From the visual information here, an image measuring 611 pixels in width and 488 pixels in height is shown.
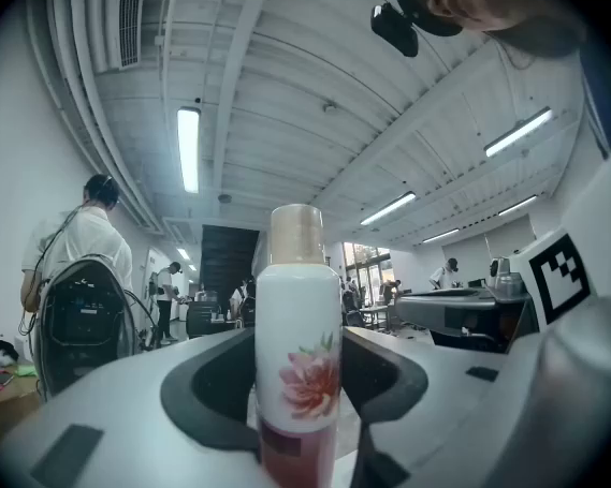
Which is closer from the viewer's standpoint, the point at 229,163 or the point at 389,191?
the point at 229,163

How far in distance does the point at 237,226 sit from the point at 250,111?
2510mm

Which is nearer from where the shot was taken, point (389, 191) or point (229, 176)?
point (229, 176)

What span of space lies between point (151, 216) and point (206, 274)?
2355 millimetres

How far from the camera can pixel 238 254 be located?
4.61 metres

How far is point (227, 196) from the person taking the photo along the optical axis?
215.8cm

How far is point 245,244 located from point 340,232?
278.8 centimetres

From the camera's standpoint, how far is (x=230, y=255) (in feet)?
14.84

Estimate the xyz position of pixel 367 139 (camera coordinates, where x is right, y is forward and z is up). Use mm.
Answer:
(839, 1888, 1387)

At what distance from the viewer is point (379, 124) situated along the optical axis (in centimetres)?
165.7

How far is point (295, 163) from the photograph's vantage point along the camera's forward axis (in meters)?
2.24

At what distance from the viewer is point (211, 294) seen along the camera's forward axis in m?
3.87

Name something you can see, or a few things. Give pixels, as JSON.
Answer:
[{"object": "bottle", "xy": [296, 352]}]

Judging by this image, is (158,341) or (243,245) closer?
(158,341)

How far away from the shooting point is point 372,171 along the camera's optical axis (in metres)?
2.45

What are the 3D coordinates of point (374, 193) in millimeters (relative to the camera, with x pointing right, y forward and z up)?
(1374, 3047, 1009)

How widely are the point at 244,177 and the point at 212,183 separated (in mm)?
564

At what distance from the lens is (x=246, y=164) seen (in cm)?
213.5
